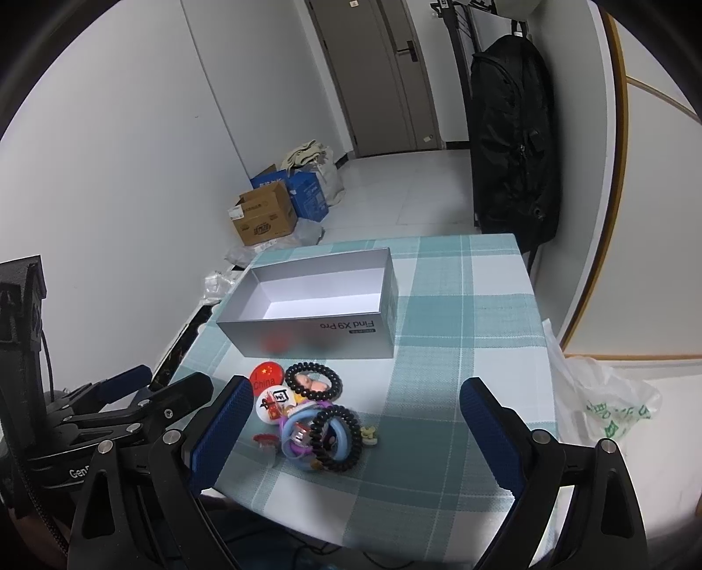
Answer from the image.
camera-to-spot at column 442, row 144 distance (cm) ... 205
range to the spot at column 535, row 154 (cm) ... 33
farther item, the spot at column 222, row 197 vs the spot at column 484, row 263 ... spot at column 222, row 197
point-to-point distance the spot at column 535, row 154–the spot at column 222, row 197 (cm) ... 127
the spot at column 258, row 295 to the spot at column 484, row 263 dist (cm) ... 29
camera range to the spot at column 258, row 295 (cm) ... 34
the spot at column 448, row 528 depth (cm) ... 13
